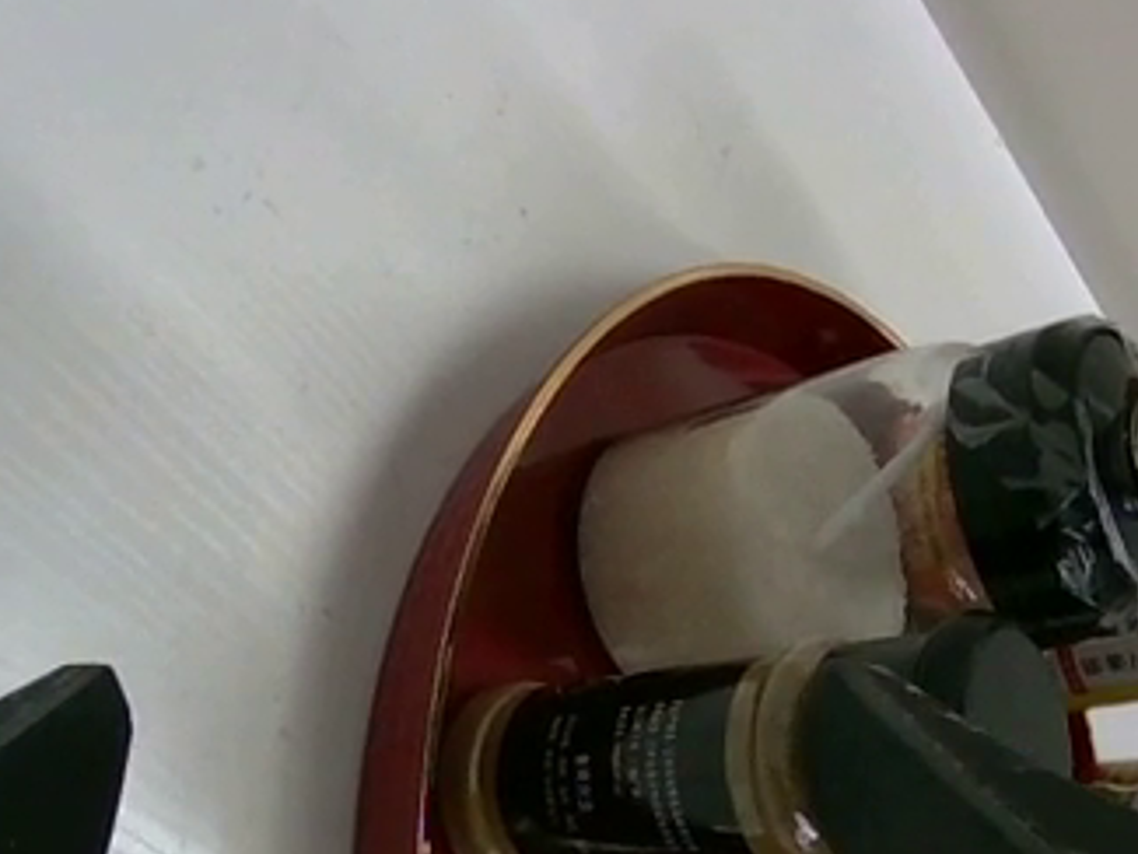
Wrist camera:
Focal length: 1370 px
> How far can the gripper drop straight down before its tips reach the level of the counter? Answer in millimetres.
85
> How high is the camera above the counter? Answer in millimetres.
190
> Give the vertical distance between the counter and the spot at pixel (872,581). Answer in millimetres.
72
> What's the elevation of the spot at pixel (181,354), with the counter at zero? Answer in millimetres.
0
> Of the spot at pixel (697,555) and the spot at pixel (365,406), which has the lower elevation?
spot at pixel (365,406)
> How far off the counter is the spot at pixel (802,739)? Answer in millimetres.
83
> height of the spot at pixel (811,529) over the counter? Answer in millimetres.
62
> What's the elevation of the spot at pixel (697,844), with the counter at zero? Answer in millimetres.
58
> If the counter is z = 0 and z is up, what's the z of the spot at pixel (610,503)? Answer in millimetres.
16
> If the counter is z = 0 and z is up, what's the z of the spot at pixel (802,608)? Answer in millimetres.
57
